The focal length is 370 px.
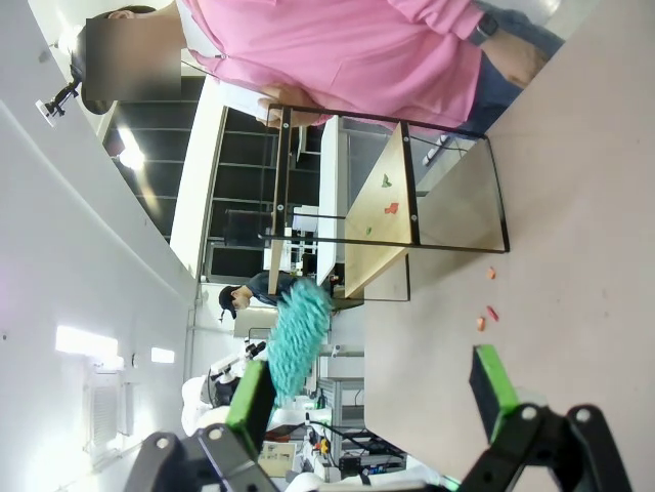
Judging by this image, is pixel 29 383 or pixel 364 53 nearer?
pixel 364 53

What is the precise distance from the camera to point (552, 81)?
0.405 metres

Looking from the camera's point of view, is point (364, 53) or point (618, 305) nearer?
point (618, 305)

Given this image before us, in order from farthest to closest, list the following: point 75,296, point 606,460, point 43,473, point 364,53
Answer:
point 75,296 > point 43,473 > point 364,53 > point 606,460

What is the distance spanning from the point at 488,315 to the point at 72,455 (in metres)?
3.159

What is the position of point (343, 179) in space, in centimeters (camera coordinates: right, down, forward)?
(15.2, -52.1, 247.6)

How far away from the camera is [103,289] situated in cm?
298.4

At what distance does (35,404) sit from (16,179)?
147.2cm

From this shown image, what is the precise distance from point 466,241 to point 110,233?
128.19 inches

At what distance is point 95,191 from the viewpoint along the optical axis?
8.847 ft

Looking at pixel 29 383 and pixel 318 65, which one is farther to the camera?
pixel 29 383

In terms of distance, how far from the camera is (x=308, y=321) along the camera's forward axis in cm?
65.5

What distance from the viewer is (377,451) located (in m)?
2.510

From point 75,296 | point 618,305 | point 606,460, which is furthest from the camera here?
point 75,296

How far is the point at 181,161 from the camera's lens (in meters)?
4.990

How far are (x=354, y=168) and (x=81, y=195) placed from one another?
2.098 meters

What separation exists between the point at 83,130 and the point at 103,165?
1.634ft

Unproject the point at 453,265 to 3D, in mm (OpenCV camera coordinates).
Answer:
(262, 17, 705)

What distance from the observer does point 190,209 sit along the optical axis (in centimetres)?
497.9

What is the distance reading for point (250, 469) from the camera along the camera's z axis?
8.4 cm

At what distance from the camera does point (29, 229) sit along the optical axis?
1.861 meters

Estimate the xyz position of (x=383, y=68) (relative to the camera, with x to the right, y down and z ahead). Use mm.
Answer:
(107, -324, 580)

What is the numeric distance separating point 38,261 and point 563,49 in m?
2.763
